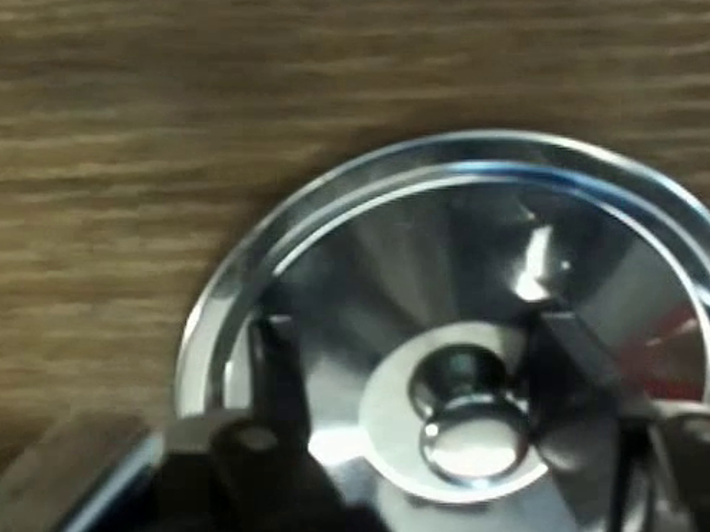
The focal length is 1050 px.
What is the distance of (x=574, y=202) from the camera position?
16.7 centimetres

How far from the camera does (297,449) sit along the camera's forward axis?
126 mm

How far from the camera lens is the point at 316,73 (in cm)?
15.9

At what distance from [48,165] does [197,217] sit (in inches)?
0.98

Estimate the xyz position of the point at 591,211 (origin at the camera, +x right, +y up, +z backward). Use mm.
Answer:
(36, 8, -167)

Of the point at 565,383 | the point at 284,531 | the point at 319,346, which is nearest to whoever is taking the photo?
the point at 284,531

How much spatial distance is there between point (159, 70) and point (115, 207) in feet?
0.08

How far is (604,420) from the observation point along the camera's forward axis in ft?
0.45

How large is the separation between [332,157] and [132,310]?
1.68 inches

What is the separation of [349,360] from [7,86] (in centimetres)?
7.0

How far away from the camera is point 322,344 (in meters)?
0.17

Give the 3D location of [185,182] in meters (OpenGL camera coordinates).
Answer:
(-0.027, 0.013, -0.165)

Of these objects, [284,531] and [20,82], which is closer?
[284,531]

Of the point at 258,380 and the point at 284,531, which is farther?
the point at 258,380

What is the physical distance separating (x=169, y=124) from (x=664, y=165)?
0.08 m

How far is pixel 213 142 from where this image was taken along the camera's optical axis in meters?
0.16

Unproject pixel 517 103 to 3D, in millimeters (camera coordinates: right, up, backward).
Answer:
(24, 25, -163)

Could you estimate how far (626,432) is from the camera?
5.26 inches

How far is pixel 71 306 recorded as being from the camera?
17.3cm

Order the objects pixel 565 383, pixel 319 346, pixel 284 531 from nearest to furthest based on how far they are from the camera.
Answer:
pixel 284 531 < pixel 565 383 < pixel 319 346

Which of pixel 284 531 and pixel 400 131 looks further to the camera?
pixel 400 131

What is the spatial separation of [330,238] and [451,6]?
40 millimetres

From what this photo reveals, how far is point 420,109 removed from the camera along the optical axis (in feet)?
0.53
